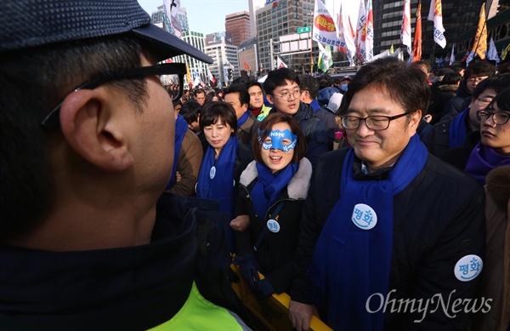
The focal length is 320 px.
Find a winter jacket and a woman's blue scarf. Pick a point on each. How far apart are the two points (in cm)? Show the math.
Winter jacket: pixel (287, 220), depth ≈ 144.9 cm
Woman's blue scarf: pixel (220, 175), depth ≈ 205.4 cm
Gap across the image ≈ 41.0 cm
Depth gap = 205.4 - 144.9 = 60.5 cm
Total distance = sqrt(gap across the image^2 + depth gap^2) = sqrt(41.0^2 + 60.5^2) = 73.1 cm
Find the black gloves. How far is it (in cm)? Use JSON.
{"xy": [253, 275], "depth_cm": 132.1}
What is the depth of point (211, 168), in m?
2.115
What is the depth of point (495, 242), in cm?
109.2
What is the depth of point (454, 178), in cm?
108.3
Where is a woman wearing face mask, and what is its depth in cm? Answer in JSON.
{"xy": [271, 205], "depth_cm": 147.9}
